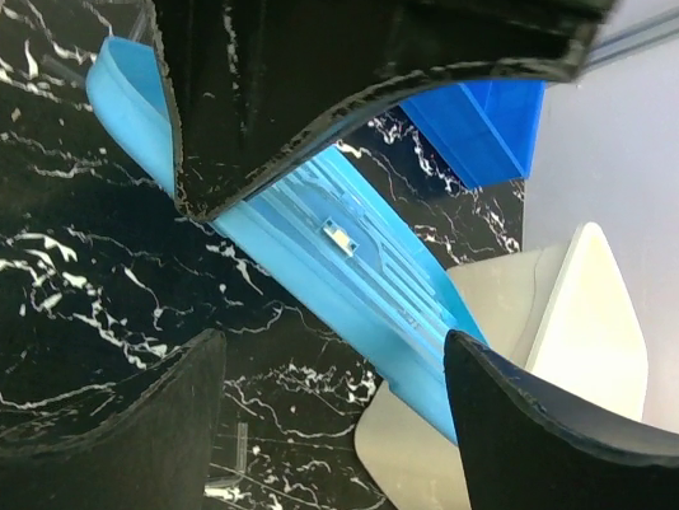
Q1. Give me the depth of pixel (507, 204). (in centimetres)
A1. around 77.2cm

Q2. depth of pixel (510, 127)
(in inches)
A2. around 27.4in

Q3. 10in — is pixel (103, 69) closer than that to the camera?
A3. yes

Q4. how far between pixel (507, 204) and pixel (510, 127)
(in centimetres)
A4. around 12.6cm

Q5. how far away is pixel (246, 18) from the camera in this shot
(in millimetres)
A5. around 118mm

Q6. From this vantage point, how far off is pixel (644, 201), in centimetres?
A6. around 68.1cm

